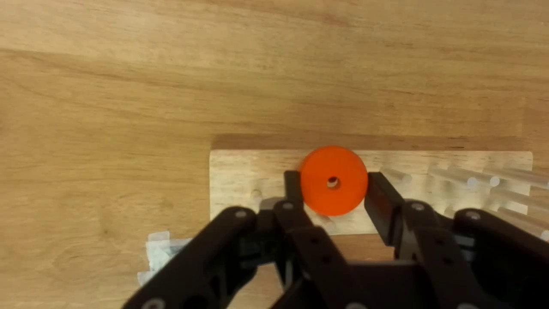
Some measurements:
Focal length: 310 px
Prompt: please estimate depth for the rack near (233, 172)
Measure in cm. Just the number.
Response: 18.5

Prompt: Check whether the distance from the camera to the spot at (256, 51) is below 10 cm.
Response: No

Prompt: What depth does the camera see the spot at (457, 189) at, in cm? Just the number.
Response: 20.7

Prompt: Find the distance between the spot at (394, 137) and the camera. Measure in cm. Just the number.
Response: 20.8

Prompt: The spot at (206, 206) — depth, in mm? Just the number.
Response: 194

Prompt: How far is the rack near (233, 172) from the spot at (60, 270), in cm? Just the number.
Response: 11.7

